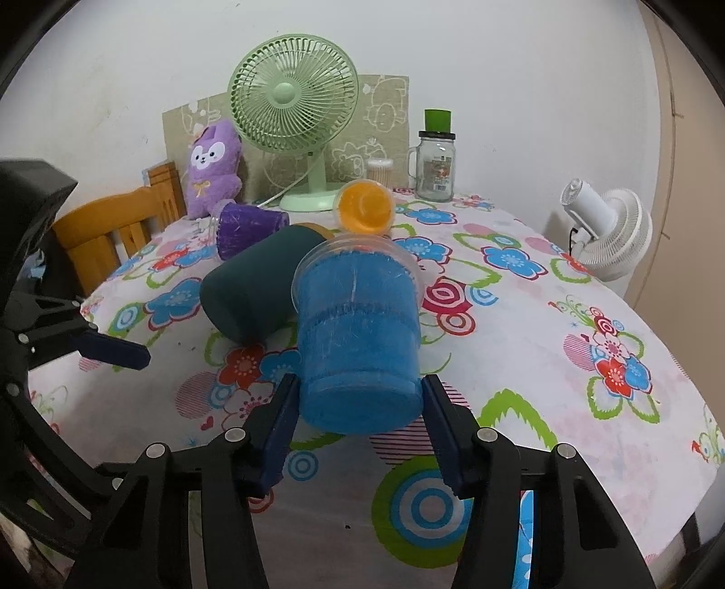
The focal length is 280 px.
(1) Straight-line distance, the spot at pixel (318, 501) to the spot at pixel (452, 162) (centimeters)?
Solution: 55.3
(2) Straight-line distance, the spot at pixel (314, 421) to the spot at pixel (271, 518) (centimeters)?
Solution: 5.3
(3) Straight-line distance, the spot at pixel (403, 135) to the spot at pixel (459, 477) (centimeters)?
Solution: 66.7
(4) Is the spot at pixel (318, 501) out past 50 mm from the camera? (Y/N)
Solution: Y
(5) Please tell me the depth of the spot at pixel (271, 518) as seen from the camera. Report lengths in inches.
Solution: 3.7
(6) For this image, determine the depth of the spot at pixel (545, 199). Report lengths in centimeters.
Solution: 64.5
